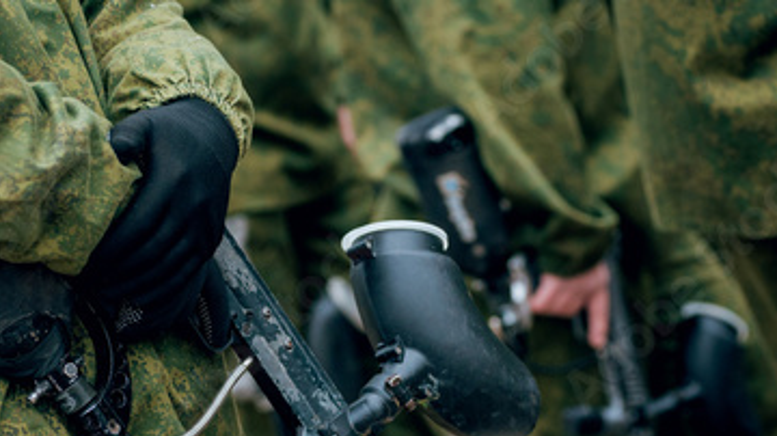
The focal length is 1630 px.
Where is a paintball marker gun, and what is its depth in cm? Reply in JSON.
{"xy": [285, 372], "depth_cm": 130.3}
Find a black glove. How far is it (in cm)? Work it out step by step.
Position in the image: (162, 216)
Edge pixels: (128, 339), (197, 100)
Apparent size = √((197 − 128)² + (339 − 100)²) = 249 px
True size ≈ 18.7 cm
Depth = focal length × true size / apparent size = 1630 × 18.7 / 249 = 122.4 cm
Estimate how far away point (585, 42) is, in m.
1.86
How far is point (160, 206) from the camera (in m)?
1.21
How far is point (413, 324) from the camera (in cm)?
127.4
